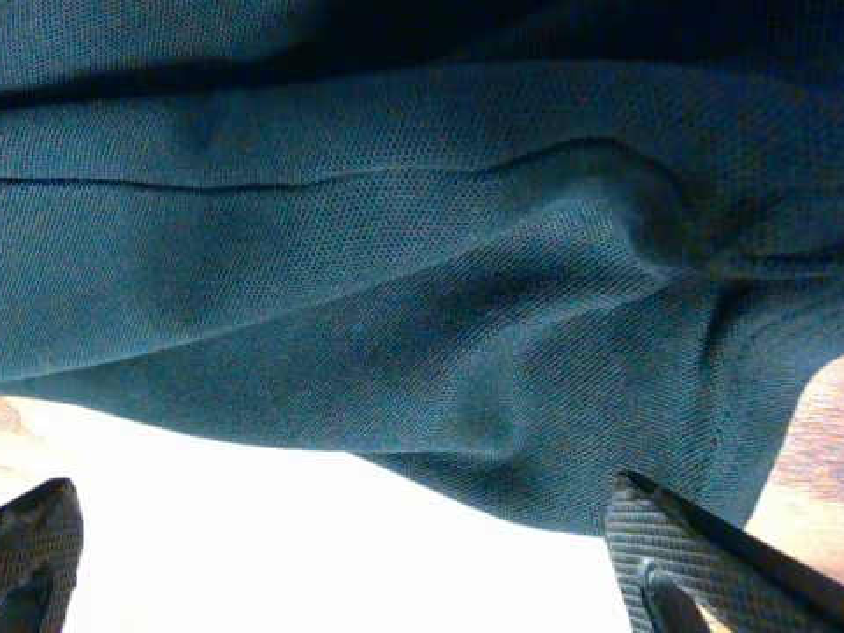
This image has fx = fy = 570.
Taken left-right from the claw, the dark fabric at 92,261 is located 55 mm to the left.
To point right at the dark fabric, the image-frame shift for the gripper is up.
The z-distance from the camera to the dark fabric is 127 mm.
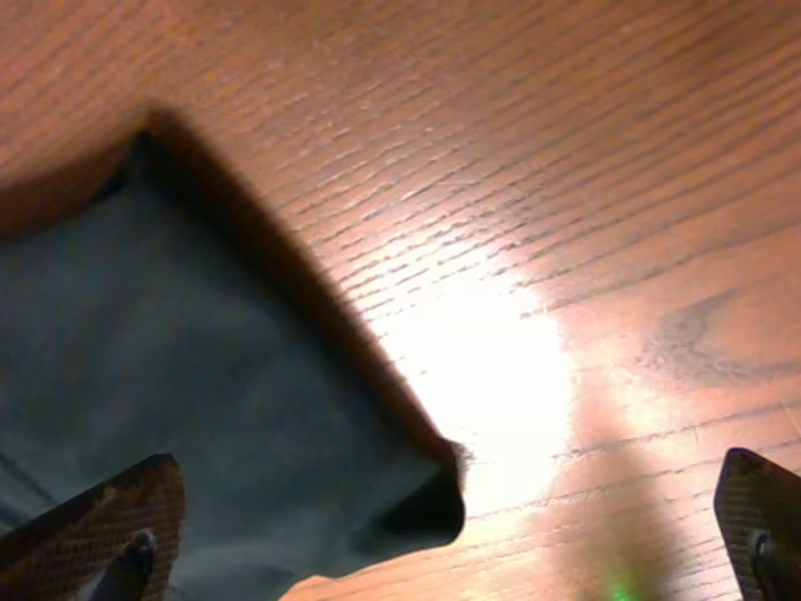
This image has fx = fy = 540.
Taken left-right from the claw, the dark fabric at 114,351 is located 126 mm to the left.
The z-distance from the camera to the dark fabric is 203 mm.
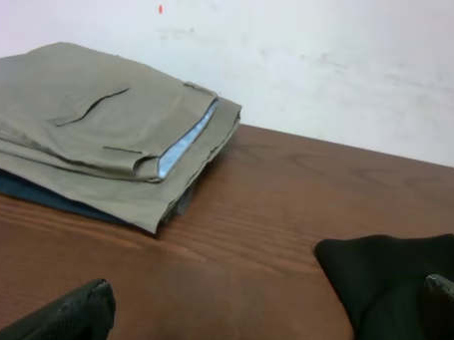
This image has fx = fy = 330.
Taken left-right from the claw, the dark fabric at 378,267 is located 120 mm to the right.
The z-distance from the camera to the dark fabric at 378,267 is 345 mm.
